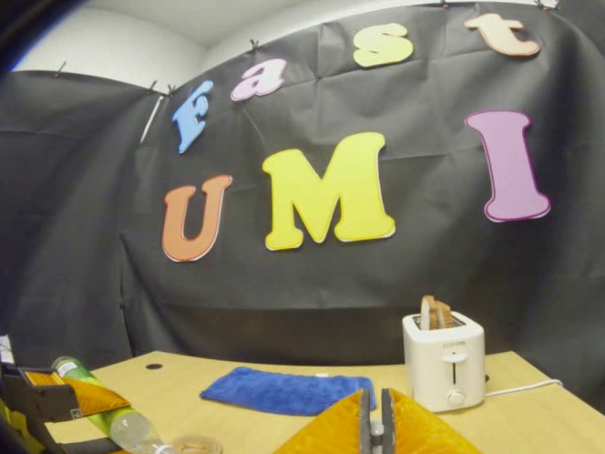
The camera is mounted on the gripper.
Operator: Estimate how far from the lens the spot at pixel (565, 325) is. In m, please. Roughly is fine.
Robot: 0.45 metres
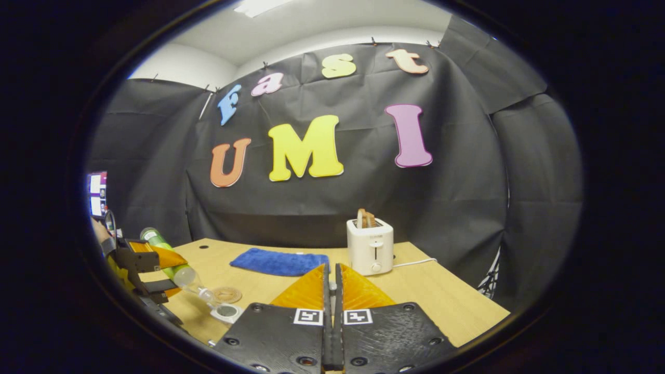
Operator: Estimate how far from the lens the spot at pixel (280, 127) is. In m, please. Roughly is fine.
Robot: 0.75 metres
